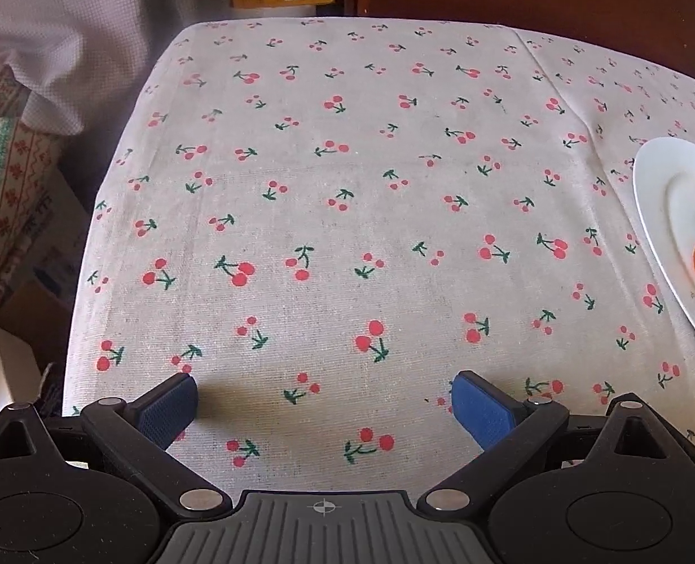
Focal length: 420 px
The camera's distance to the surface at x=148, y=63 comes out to 0.370 metres.
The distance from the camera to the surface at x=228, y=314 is 0.172 metres.
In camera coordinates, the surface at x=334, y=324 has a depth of 0.174 metres.
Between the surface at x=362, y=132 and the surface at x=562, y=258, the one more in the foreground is the surface at x=562, y=258.
